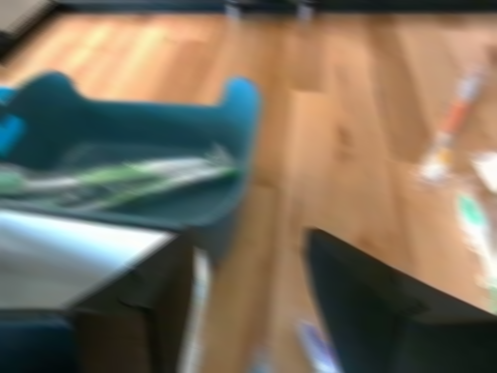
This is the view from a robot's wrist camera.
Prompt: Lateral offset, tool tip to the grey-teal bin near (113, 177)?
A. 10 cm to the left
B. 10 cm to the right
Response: A.

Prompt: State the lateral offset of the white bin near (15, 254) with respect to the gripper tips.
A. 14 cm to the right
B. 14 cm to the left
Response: B.

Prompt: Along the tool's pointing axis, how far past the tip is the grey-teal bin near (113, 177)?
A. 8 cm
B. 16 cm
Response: B.

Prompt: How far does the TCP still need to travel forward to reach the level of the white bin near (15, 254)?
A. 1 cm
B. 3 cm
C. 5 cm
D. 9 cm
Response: D.

